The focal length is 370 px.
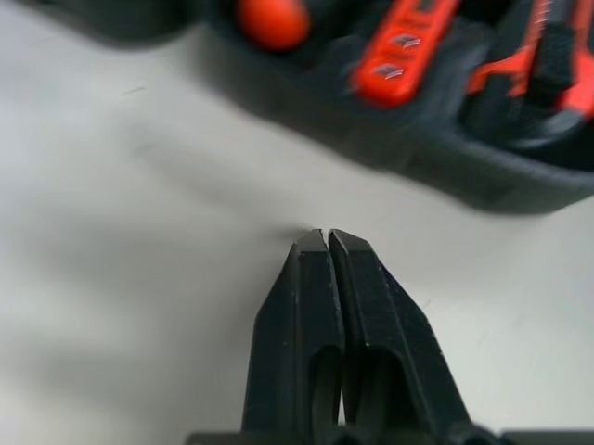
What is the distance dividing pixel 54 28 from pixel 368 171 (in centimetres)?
12.4

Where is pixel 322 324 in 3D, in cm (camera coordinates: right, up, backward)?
(0.4, -1.7, -6.2)

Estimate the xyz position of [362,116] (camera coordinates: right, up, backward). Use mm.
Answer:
(19, 31, -104)

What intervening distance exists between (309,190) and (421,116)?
39 millimetres

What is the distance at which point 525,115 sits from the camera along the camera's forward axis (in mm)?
108

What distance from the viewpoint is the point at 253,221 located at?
0.11m

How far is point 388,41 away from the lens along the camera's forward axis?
109mm

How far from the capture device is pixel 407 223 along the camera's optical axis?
0.11 metres

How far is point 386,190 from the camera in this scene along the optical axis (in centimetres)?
11.6

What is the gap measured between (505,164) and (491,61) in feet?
0.13

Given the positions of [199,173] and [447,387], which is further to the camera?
[199,173]

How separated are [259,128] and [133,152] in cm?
4.1

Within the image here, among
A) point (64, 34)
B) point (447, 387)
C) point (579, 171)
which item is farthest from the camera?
point (64, 34)

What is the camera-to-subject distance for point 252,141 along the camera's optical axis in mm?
119

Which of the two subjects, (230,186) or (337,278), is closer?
(337,278)

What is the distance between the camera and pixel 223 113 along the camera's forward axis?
0.400 ft

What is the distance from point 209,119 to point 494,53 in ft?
0.30

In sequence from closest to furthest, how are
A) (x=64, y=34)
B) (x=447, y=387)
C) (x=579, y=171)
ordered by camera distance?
(x=447, y=387), (x=579, y=171), (x=64, y=34)

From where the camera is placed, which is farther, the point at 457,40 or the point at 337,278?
the point at 457,40

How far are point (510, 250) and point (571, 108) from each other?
44 millimetres

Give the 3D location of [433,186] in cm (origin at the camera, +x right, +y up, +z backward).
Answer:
(4.4, 1.2, -11.7)

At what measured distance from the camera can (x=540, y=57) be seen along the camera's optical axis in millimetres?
110

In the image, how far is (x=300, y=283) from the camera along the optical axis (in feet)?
0.23
